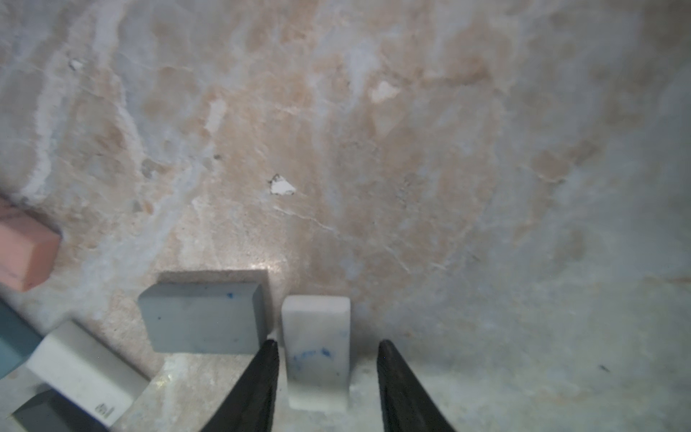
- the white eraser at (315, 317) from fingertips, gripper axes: left: 6 millimeters, up: 18 millimeters, forward: 1 millimeter
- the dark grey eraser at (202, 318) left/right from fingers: left: 47 millimeters
